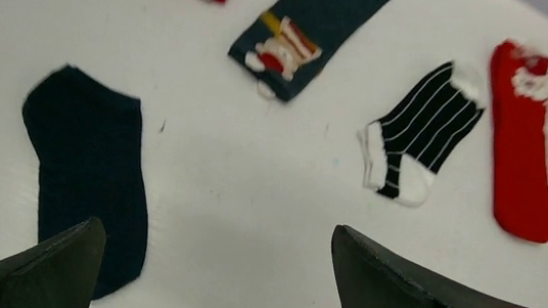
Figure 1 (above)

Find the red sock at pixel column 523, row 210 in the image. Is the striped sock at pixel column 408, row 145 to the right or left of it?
left
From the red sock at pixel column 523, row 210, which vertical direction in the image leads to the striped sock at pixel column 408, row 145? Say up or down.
up
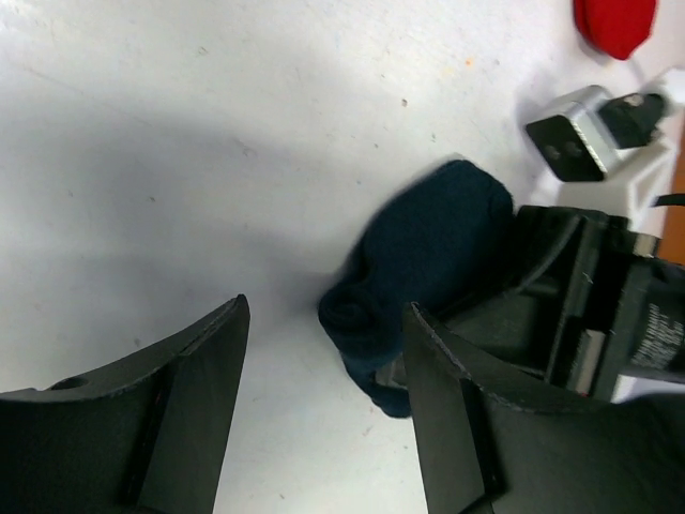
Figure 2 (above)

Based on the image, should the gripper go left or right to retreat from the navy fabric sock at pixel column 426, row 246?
left
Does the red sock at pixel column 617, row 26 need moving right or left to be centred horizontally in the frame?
left
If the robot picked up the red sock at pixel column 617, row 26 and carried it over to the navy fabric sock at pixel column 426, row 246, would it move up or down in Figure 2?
down
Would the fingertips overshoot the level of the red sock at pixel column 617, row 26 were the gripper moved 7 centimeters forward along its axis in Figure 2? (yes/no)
No
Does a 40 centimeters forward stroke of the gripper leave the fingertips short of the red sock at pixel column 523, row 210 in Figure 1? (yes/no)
No
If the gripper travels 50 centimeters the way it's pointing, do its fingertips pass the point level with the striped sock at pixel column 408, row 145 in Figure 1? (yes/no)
Yes
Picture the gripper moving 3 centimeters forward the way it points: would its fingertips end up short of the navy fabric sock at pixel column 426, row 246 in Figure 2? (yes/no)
Yes
